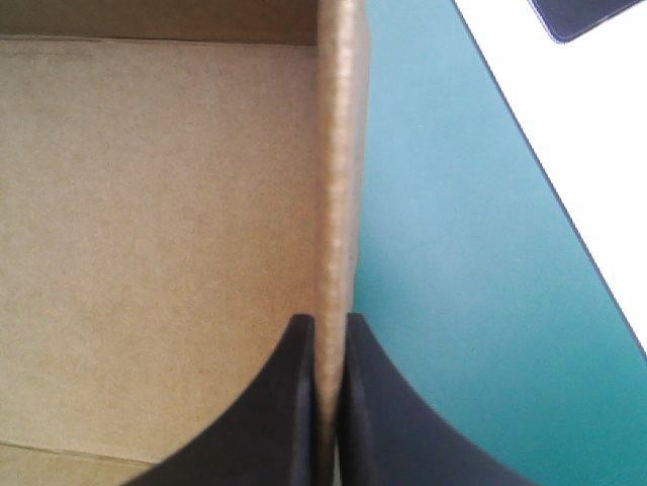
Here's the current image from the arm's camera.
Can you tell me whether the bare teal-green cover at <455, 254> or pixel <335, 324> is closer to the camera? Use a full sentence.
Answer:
Comparing the bare teal-green cover at <455, 254> and pixel <335, 324>, the smaller distance from the camera belongs to pixel <335, 324>.
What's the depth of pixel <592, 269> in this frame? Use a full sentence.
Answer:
From the viewpoint of this photo, pixel <592, 269> is 27.0 cm away.
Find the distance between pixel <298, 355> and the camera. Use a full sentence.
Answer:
The depth of pixel <298, 355> is 9.6 cm.
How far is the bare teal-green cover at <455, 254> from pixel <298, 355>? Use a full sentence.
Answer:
From the bare teal-green cover at <455, 254> to pixel <298, 355> it is 19.3 cm.
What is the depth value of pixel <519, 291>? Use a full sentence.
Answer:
The distance from the camera to pixel <519, 291> is 27.0 cm.
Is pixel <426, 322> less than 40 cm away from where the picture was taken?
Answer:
Yes.
